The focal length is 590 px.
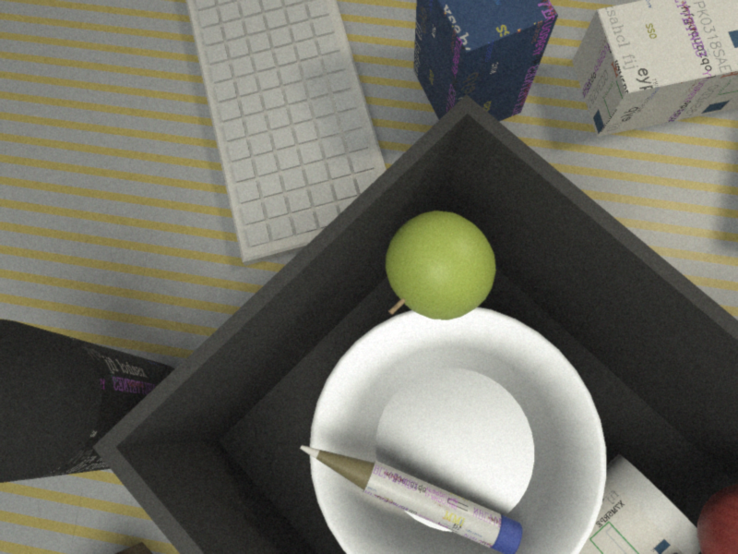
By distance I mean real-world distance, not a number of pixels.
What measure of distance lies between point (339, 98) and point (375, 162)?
0.066 metres

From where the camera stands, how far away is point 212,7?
1.731 ft

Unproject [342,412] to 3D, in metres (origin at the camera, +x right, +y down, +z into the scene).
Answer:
(-0.015, 0.079, 0.347)

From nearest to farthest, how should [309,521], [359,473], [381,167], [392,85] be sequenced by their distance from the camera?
[359,473], [309,521], [381,167], [392,85]

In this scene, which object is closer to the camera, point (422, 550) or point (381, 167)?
point (422, 550)

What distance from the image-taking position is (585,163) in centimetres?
48.8

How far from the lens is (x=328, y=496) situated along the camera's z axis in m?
0.335

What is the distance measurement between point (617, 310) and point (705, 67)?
210 millimetres

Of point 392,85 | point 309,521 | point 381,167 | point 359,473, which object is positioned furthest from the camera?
point 392,85

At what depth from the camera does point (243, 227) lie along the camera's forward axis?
18.65 inches

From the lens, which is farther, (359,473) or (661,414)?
(661,414)

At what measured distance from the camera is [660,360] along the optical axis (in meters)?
0.362

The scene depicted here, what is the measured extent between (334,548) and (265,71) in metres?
0.385

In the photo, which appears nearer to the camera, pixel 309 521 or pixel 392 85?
pixel 309 521

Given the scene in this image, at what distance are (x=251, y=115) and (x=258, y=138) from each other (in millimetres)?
24

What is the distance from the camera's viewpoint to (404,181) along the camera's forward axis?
32.1 centimetres

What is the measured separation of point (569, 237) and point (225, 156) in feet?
0.952

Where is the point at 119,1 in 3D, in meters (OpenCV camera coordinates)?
(-0.232, -0.256, 0.551)

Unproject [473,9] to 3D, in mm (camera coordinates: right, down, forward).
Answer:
(68, -175, 388)

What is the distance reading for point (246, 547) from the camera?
31.8cm

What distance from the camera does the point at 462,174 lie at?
15.02 inches

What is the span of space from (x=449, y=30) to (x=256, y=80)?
7.41 inches

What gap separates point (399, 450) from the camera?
34.6 centimetres
